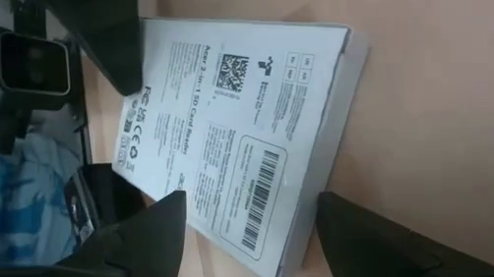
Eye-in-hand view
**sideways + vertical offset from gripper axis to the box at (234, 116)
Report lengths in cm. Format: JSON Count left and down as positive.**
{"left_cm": 0.6, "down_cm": -2.6}

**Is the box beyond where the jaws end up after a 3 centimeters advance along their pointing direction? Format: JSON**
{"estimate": false}

